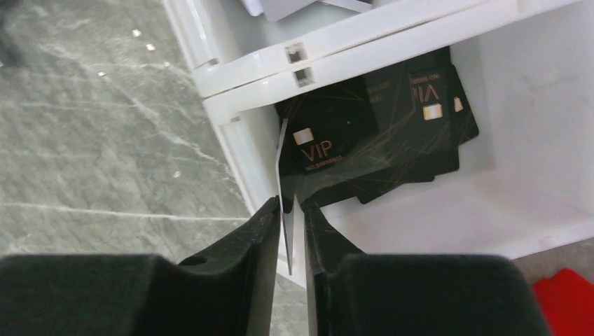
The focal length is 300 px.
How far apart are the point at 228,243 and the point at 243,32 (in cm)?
14.1

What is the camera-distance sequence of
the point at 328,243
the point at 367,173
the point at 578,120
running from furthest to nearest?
the point at 367,173 → the point at 578,120 → the point at 328,243

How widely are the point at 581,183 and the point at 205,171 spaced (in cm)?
21.5

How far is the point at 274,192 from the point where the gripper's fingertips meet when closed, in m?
0.028

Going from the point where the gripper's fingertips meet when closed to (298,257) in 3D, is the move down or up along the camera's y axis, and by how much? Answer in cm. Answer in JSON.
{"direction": "down", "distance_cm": 3.7}

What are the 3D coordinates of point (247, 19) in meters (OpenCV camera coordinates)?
(-0.033, -0.088, 0.181)

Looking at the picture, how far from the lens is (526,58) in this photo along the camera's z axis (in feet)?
0.503

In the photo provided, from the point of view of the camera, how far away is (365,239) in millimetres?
192

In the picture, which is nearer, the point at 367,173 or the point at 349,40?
the point at 349,40

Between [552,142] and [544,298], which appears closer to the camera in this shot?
[552,142]

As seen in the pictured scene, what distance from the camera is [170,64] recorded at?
0.631ft

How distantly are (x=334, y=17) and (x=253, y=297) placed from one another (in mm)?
166

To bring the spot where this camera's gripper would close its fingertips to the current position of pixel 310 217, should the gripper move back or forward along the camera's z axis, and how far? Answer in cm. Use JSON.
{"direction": "back", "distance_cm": 3.8}

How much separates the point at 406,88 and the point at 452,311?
0.180 m

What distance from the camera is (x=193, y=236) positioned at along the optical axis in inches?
9.04

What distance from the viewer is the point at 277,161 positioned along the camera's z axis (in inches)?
7.13

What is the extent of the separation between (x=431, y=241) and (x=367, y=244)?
0.122 feet

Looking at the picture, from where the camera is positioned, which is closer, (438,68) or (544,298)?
(438,68)

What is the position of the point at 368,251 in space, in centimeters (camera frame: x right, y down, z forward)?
(3.9, 5.1, 18.1)

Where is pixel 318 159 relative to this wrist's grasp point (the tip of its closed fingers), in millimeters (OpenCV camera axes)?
(16, -23, 54)

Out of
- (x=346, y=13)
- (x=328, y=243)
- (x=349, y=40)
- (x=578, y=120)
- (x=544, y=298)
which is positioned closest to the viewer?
(x=328, y=243)

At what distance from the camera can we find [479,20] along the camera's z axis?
0.116 meters

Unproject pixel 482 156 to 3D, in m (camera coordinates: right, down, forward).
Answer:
(0.124, -0.007, 0.209)

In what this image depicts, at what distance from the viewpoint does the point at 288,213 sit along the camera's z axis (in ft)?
0.589

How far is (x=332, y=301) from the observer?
43mm

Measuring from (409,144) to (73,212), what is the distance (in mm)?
245

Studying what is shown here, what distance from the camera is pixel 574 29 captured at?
126 mm
